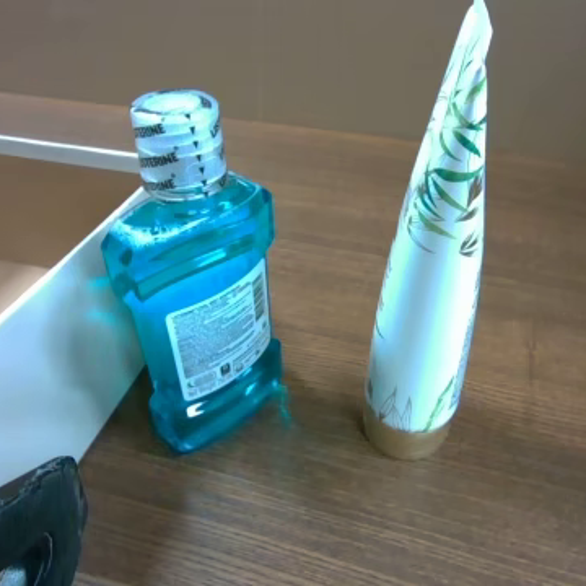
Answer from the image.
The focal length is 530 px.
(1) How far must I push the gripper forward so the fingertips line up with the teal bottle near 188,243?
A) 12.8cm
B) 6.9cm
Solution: A) 12.8cm
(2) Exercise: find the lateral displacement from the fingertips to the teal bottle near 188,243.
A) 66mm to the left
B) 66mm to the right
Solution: A) 66mm to the left
